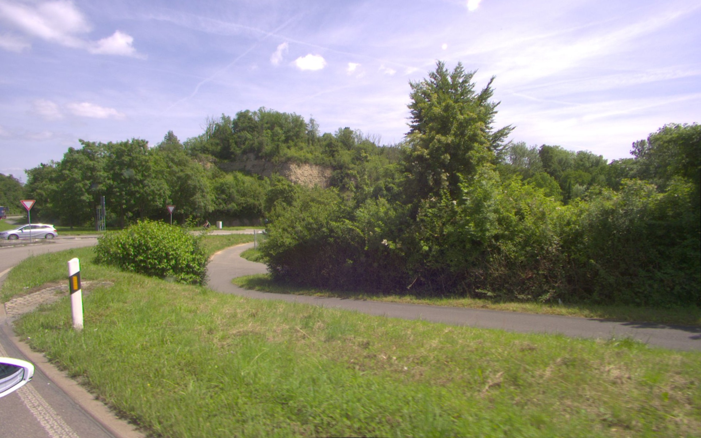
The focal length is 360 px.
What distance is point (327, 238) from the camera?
15079 millimetres

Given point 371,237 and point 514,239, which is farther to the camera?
point 371,237

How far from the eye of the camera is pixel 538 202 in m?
12.1

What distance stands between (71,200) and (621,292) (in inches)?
2369

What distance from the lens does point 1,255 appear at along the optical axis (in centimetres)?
1731

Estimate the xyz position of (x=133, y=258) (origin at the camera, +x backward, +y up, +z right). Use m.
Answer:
(-10.78, -0.94, -6.53)

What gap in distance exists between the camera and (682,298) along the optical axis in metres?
8.43

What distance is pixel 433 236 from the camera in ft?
41.6

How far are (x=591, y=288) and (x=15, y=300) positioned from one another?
43.5 ft

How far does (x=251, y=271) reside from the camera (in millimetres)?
25156

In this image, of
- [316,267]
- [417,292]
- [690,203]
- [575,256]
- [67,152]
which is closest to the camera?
[690,203]

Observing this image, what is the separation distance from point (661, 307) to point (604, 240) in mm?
1946

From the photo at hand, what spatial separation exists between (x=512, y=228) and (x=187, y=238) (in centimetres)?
1038

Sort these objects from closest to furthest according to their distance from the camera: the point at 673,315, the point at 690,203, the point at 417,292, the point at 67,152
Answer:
the point at 673,315 < the point at 690,203 < the point at 417,292 < the point at 67,152

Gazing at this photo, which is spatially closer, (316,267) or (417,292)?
(417,292)

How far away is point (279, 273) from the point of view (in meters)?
18.1

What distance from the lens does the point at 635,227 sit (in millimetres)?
8792

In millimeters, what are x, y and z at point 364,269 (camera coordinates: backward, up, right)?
(-14155, -1660, 547)

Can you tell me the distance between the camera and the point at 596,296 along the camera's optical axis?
8.91 meters

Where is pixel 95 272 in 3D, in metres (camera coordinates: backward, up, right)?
(-9.32, -1.17, -6.64)

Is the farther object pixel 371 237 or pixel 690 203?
pixel 371 237

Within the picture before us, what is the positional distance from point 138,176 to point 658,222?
56288mm

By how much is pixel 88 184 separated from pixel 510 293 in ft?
181
